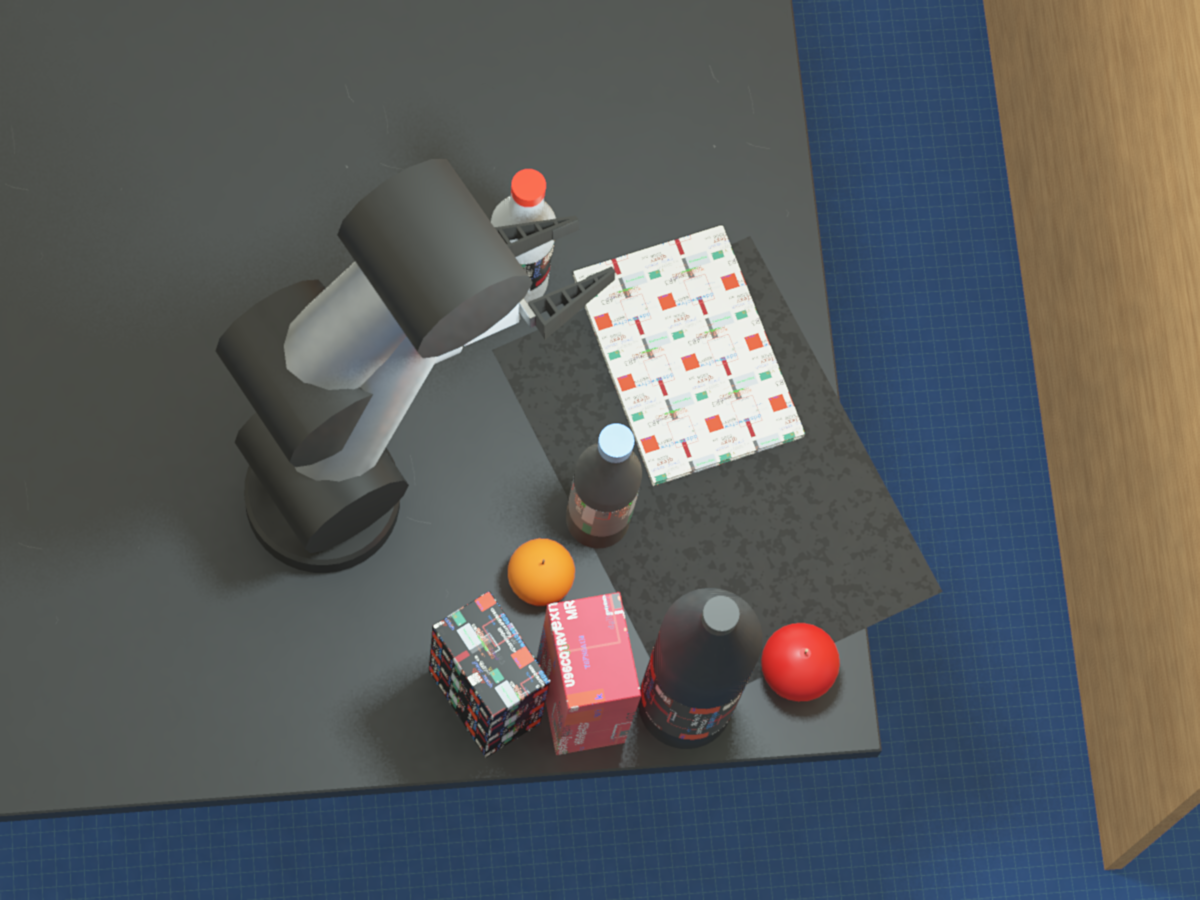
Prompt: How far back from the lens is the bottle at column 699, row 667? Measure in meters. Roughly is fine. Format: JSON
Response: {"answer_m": 2.7}

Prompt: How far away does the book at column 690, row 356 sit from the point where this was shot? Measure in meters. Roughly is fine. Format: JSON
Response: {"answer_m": 3.1}

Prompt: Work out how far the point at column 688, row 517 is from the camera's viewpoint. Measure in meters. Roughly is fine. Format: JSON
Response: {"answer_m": 3.0}

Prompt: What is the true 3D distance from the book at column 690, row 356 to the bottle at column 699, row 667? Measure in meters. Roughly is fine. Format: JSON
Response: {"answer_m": 0.4}

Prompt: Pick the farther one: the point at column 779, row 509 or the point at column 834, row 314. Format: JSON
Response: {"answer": "point at column 834, row 314"}

